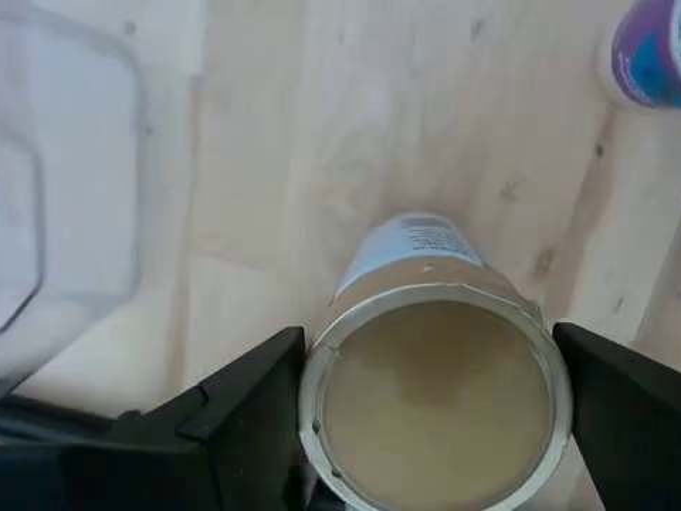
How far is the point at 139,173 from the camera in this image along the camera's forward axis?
0.25m

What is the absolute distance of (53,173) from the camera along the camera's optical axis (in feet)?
0.85

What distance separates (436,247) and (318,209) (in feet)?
0.40

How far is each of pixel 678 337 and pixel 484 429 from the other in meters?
0.18

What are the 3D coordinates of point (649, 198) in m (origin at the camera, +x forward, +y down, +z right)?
(0.194, -0.026, 0.139)

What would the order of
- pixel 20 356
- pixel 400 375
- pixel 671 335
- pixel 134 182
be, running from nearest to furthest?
pixel 400 375, pixel 671 335, pixel 134 182, pixel 20 356

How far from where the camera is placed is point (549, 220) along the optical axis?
0.21 m

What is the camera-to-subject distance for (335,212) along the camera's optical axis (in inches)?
9.07

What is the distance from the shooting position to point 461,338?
86 millimetres

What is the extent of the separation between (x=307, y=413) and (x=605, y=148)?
177 mm

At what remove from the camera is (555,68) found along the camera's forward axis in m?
0.19

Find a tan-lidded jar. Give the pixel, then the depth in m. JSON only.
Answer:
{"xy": [429, 383], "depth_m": 0.089}

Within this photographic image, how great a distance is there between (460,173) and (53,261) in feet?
0.77

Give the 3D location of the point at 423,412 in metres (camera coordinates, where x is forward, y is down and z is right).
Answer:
(0.090, 0.031, 0.017)

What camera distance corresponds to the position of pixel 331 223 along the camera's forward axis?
0.763 feet

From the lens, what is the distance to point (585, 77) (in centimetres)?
18.6

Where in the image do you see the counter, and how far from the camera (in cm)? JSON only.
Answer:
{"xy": [393, 129], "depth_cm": 21.2}

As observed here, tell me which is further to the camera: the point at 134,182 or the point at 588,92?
the point at 134,182

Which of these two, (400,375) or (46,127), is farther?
(46,127)
